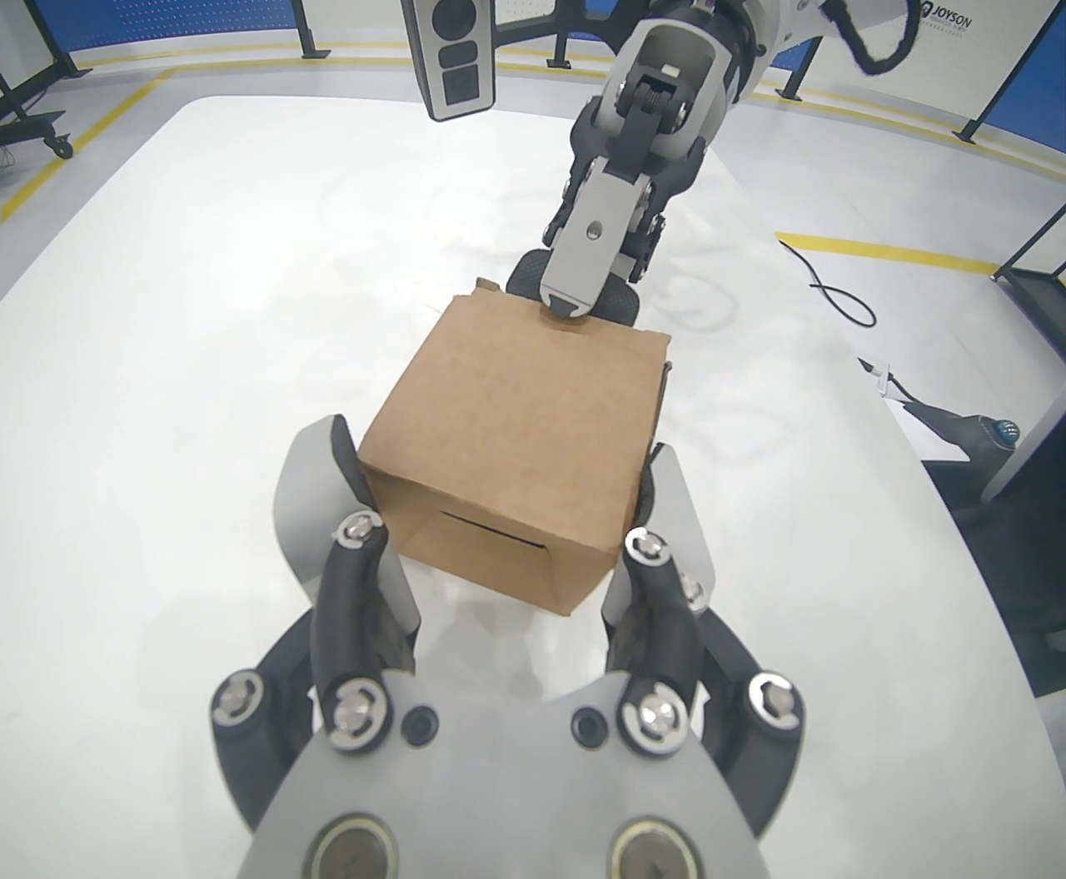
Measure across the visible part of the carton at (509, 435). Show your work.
Actual size ≈ 7.9 cm
Opposite edges: (391, 390), (638, 485)
Size in the image = √((638 − 391)² + (485 − 390)²) = 265 px
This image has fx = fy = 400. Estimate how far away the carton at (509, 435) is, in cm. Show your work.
Distance from the camera = focal length × actual size ÷ size in the image = 400 × 7.9 ÷ 265 = 11.9 cm
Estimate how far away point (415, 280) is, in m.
0.27
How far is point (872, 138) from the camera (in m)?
2.15
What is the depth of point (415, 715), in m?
0.06
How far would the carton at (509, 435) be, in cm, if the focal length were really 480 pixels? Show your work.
Distance from the camera = focal length × actual size ÷ size in the image = 480 × 7.9 ÷ 265 = 14.3 cm
